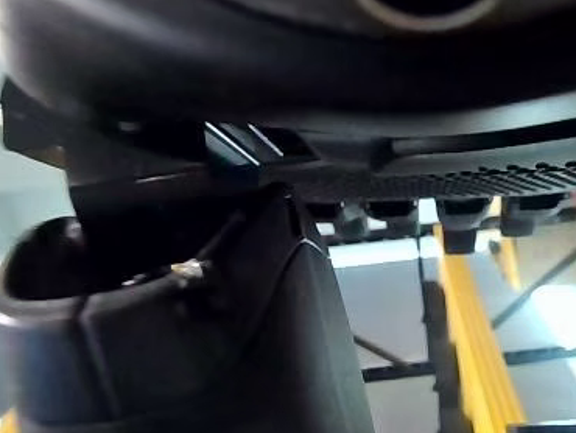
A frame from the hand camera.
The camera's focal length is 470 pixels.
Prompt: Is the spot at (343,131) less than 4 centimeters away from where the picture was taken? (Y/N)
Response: N

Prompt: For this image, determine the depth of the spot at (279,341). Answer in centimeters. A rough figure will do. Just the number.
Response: 6

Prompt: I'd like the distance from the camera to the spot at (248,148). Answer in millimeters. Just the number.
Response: 74

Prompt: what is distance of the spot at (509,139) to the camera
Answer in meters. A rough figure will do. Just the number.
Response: 0.06

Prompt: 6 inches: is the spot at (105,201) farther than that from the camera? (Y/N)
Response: N

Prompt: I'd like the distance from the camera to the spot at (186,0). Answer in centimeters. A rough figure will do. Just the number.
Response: 5

